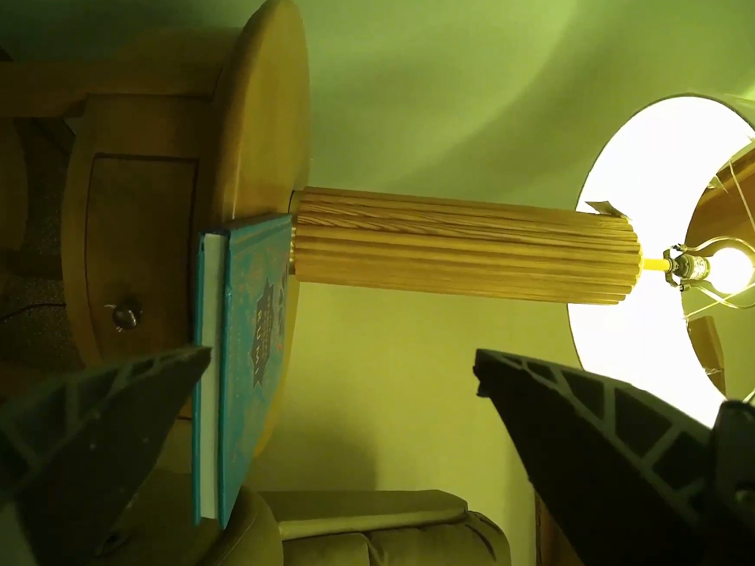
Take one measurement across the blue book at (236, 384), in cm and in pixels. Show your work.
Actual span: about 16.6 cm
Edges: (227, 522), (247, 221)
Span in the image = sqrt((247 - 227)^2 + (522 - 221)^2) = 302 px
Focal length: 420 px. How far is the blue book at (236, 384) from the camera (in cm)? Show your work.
Distance = focal length * actual span / span in the image = 420 * 16.6 / 302 = 23.1 cm
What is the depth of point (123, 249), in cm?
27.8
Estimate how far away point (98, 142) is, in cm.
28.4
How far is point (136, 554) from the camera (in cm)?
37.7
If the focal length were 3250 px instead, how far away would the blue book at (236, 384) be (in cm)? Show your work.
Distance = focal length * actual span / span in the image = 3250 * 16.6 / 302 = 178.6 cm
